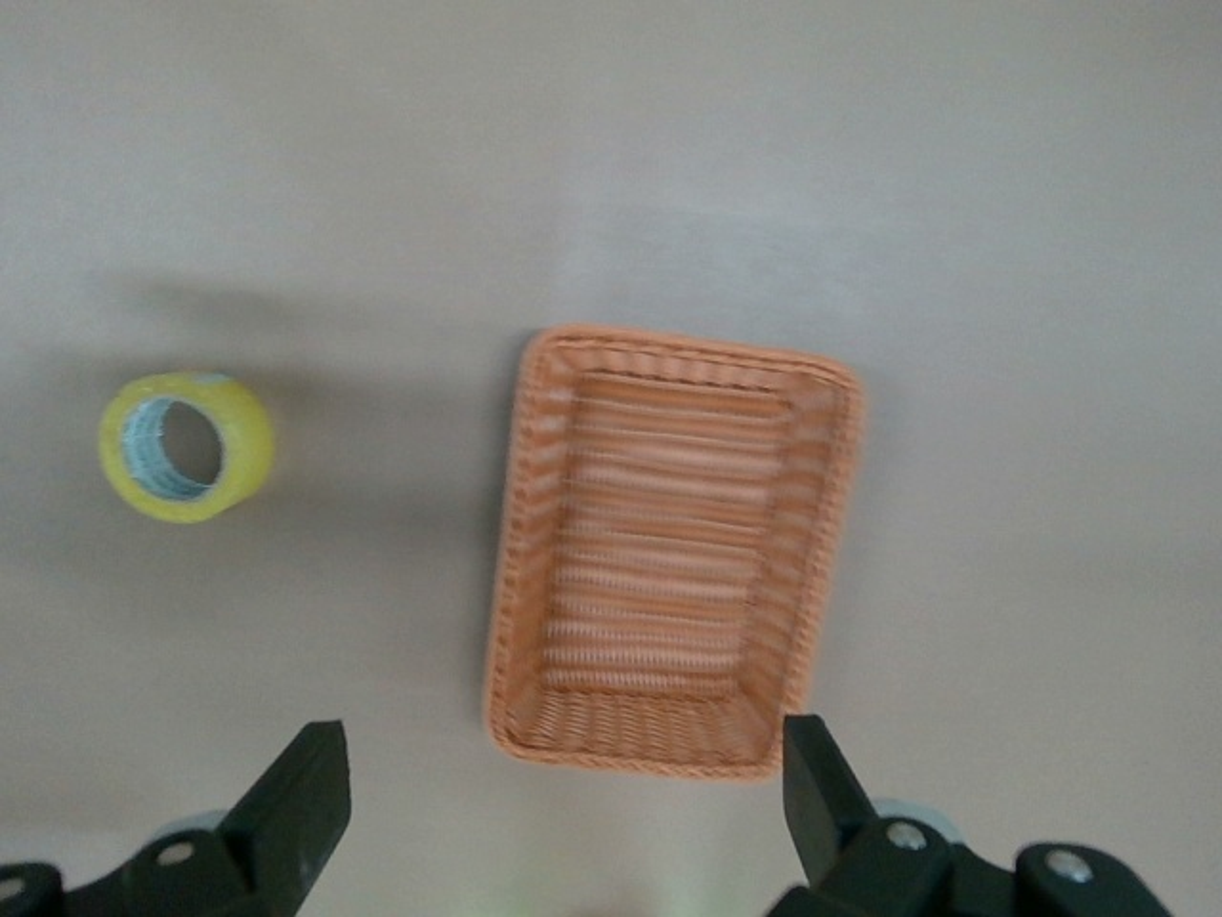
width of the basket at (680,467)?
24.4 cm
